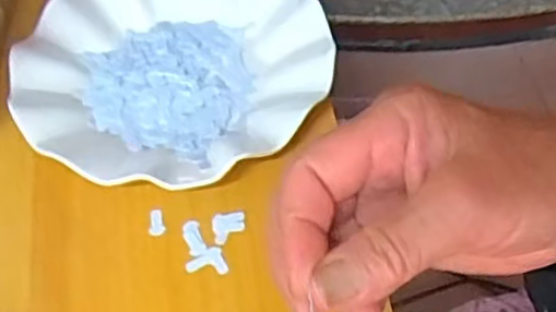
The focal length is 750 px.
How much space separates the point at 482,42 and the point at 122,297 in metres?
0.95

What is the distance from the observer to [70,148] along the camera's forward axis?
416 mm

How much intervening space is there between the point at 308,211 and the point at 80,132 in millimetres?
218

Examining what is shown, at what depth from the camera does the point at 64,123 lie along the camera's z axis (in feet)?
1.42

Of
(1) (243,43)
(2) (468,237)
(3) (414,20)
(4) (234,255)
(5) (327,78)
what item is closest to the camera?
(2) (468,237)

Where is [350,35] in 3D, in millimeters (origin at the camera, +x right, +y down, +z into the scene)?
(115, -191, 1190)

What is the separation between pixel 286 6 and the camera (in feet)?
1.59

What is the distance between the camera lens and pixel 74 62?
471mm

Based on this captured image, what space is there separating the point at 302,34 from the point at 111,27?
12.3 centimetres

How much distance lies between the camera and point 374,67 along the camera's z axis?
3.915ft

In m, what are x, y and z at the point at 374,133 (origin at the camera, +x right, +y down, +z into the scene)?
(0.033, -0.008, 0.257)

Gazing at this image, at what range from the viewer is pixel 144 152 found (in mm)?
418

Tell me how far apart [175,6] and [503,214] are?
327 mm

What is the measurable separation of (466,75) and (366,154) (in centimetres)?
98.1

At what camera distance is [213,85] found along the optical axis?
1.494 feet

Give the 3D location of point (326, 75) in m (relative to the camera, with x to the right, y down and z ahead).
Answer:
(0.028, -0.046, 0.428)

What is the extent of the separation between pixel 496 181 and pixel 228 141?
0.20m

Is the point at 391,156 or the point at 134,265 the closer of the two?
the point at 391,156

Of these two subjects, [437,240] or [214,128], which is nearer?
[437,240]

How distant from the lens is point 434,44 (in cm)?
119.4

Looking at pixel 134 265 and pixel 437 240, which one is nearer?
pixel 437 240

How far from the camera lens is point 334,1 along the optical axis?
1.21m

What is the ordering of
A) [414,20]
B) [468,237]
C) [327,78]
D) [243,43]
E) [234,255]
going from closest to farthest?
[468,237]
[234,255]
[327,78]
[243,43]
[414,20]
